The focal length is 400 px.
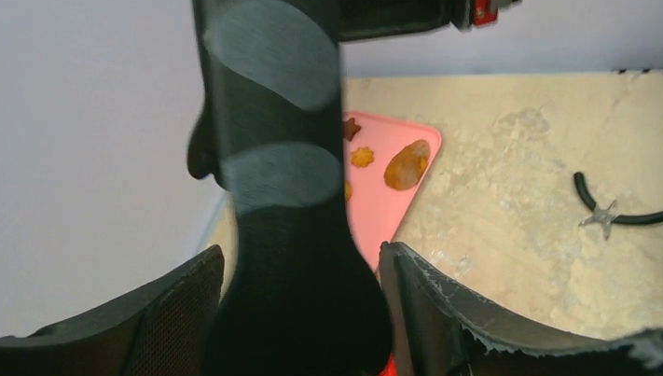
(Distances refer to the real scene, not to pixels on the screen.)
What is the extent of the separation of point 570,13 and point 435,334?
26.59 inches

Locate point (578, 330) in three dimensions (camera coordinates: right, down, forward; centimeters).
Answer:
(28.8, 16.6, 46.6)

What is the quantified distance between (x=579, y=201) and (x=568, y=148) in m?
0.086

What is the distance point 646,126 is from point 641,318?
0.270 m

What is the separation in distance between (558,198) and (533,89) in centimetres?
20.3

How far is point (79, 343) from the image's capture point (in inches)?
2.51

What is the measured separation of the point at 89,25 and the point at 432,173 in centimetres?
55.8

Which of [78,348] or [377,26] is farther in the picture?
[377,26]

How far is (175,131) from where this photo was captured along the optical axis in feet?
2.337

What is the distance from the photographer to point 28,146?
521 millimetres

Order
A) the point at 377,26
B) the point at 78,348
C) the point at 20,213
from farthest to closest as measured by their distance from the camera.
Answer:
the point at 20,213
the point at 377,26
the point at 78,348

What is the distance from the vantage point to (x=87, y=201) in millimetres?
593

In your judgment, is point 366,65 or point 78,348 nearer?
point 78,348

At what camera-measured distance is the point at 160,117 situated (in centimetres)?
68.3

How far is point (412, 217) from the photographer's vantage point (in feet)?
2.028

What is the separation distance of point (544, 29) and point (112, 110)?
0.689 metres

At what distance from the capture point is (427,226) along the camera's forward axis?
60.2 centimetres

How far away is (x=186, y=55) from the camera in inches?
28.17

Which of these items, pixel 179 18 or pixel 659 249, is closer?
pixel 659 249

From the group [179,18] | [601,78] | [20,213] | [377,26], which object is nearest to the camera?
[377,26]

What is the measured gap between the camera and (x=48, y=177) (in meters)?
0.545

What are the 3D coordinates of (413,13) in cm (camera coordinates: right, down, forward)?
(2.7, -5.7, 12.9)

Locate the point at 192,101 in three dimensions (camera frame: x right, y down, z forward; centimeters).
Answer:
(-25.7, -16.0, 73.5)
